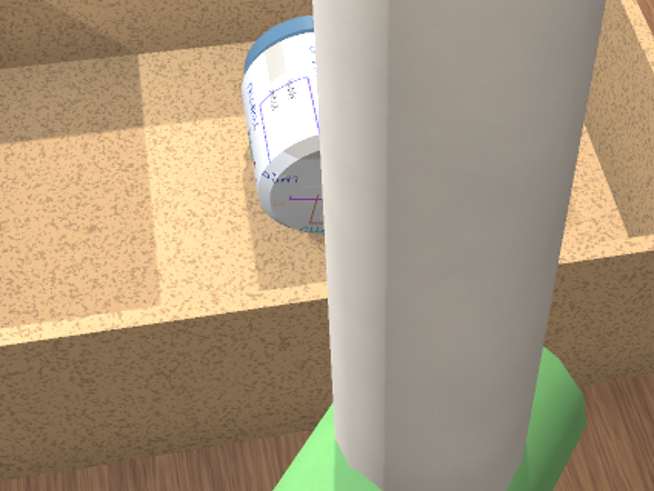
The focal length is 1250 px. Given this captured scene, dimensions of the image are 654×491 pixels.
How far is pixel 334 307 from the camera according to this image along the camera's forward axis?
391 millimetres

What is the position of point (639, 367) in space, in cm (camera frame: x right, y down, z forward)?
(17.0, 6.7, 67.7)

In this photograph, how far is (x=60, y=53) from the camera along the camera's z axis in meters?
0.821

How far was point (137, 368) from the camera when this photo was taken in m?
0.593

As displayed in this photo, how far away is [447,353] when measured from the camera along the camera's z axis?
0.367 meters

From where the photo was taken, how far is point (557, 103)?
0.296 m

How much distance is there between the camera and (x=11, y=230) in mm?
746

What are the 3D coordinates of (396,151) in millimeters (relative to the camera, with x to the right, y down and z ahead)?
(17, -23, 303)

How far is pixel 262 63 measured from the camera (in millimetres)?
720

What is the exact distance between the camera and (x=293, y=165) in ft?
2.229

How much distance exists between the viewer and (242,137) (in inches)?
31.00
